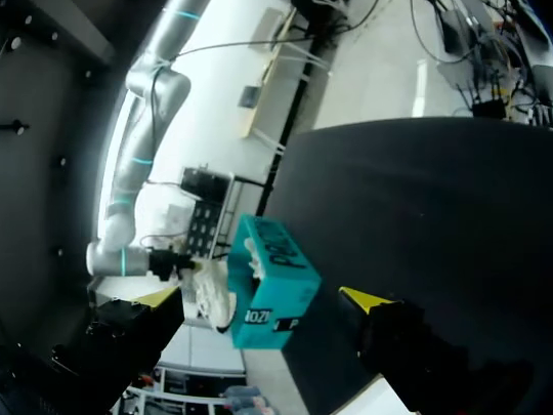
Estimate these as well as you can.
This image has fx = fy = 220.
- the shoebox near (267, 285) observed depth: 469 mm
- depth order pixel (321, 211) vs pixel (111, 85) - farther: Pixel (111, 85)
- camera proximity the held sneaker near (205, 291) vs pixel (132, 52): The held sneaker near (205, 291)
